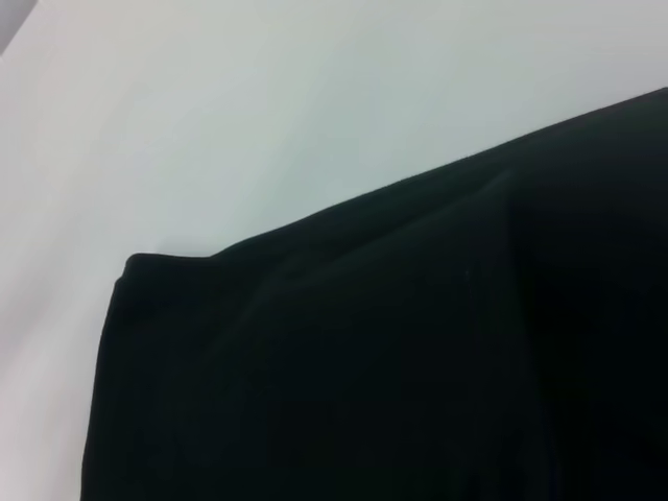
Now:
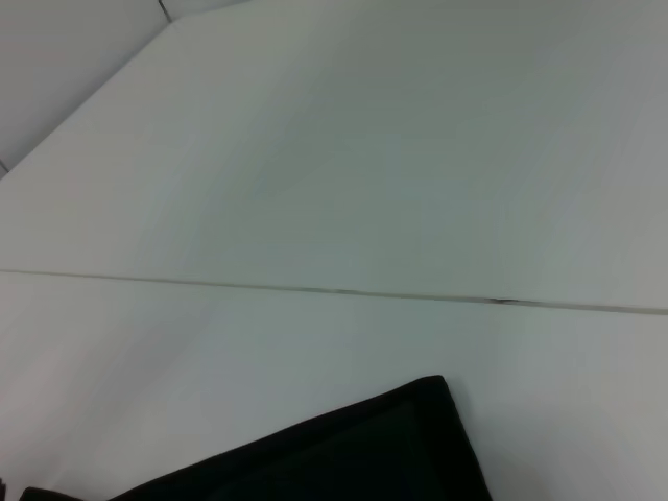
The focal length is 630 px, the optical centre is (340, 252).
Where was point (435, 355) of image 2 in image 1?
out of view
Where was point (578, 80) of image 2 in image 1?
out of view
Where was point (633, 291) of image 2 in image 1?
out of view
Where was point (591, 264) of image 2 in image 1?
out of view
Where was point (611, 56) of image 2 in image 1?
out of view
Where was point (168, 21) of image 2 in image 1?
out of view
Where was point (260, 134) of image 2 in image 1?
out of view
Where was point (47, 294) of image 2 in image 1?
out of view
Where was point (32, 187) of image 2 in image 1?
out of view
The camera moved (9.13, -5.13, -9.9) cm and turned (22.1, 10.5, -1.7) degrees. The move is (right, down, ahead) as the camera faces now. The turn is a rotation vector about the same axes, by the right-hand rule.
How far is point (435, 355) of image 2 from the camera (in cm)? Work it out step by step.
Same point in image 1: out of view, so can't triangulate
Estimated depth ≈ 37.4 cm
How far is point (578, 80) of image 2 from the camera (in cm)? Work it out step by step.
Same point in image 1: out of view, so can't triangulate
Estimated depth ≈ 53.7 cm
